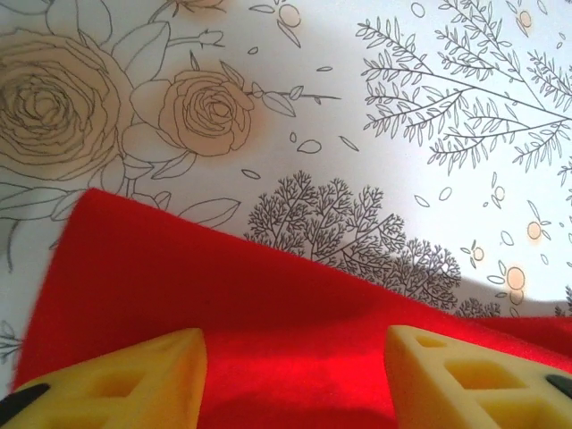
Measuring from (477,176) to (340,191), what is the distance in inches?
2.57

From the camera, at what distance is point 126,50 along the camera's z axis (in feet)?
0.315

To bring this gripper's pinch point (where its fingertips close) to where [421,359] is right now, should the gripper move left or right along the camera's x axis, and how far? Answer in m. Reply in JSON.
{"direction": "right", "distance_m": 0.025}

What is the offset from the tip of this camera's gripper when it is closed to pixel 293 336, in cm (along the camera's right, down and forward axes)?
(0.0, 0.2, 1.1)

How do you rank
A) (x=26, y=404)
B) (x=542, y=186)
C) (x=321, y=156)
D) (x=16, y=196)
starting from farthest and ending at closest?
(x=542, y=186)
(x=321, y=156)
(x=16, y=196)
(x=26, y=404)

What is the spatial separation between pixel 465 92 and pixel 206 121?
0.350ft

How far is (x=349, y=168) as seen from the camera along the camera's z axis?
121 mm

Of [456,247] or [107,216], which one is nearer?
[107,216]

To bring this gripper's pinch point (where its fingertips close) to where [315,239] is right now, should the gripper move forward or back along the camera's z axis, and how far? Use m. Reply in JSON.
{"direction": "forward", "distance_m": 0.021}

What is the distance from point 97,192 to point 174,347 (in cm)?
4.6

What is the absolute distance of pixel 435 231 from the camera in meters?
0.134

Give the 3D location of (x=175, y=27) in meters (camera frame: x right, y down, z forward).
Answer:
(-0.033, -0.055, 0.101)

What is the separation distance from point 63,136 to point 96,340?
54 millimetres

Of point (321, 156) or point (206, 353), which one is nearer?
point (206, 353)

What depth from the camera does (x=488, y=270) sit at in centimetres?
14.3

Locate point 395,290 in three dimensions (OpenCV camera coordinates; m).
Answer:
(0.039, 0.027, 0.126)

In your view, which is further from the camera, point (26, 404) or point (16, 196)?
point (16, 196)

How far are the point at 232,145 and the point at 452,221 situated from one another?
0.091 metres

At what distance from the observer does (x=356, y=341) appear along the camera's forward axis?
0.110 metres

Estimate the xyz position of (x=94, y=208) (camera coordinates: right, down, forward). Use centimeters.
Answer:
(-5.1, -0.2, 9.1)

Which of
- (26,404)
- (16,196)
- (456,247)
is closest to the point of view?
(26,404)

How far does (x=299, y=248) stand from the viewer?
0.113 metres

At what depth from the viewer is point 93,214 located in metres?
0.090

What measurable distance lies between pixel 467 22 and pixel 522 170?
0.068 metres

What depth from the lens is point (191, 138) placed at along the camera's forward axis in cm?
10.2

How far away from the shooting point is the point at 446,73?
0.456 feet

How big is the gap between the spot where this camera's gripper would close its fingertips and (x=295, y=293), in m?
0.015
